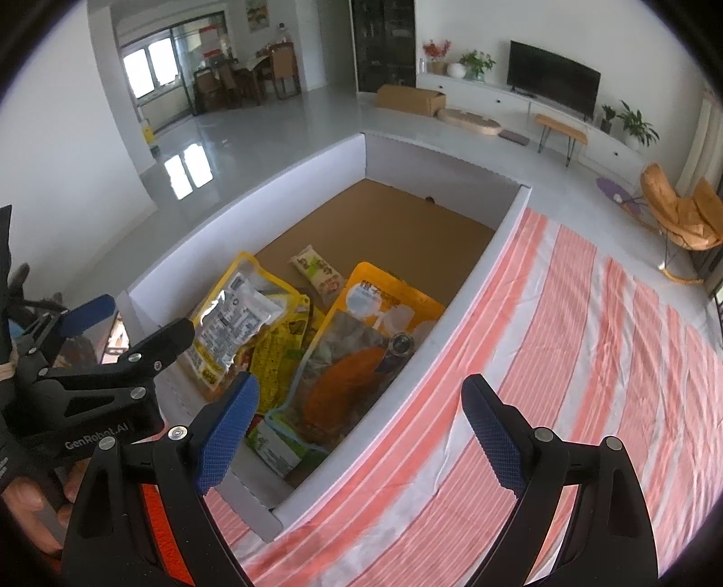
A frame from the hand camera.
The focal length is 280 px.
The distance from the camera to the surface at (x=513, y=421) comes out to 71 millimetres.
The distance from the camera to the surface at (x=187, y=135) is 2386 millimetres.
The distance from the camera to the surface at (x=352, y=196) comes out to 452 millimetres.
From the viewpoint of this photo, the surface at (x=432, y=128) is 2023 millimetres away.
